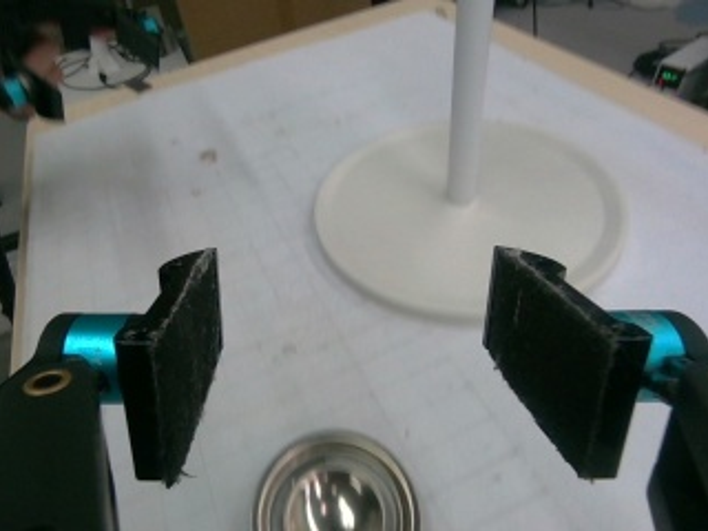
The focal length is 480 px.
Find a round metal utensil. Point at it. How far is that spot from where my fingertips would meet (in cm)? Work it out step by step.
Where the fingertips would meet: at (343, 300), depth ~ 11.2 cm
Round metal utensil: at (335, 485), depth ~ 21.5 cm
Forward = object depth - fingertip depth = 21.5 - 11.2 = 10.3 cm
Right of the fingertips ~ 0.5 cm
Down from the fingertips ~ 9.1 cm
Distance = sqrt(forward**2 + right**2 + down**2) = sqrt(10.3**2 + 0.5**2 + 9.1**2) = 13.8 cm
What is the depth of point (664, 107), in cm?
38.7
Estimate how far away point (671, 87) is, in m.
1.361
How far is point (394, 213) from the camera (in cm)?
33.5
